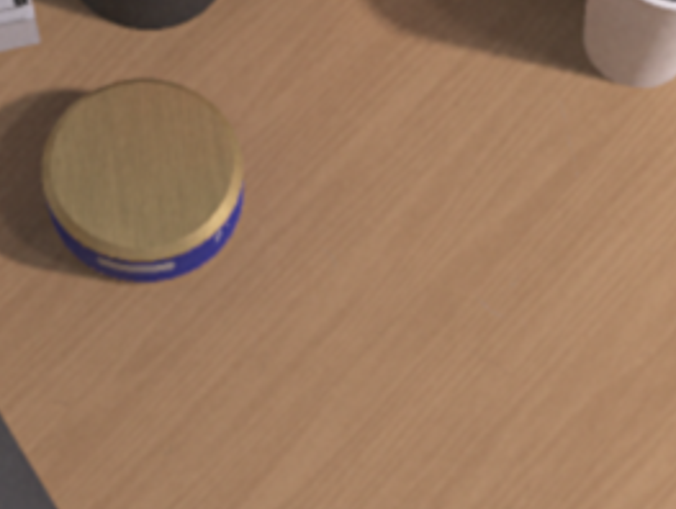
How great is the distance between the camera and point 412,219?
2.616 feet

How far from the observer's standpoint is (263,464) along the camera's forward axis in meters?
0.752

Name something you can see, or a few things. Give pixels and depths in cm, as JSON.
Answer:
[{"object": "can", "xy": [145, 181], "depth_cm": 76.0}]

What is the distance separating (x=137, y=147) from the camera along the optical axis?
0.766m

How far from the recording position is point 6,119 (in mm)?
806

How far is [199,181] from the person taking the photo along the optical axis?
76.1 cm
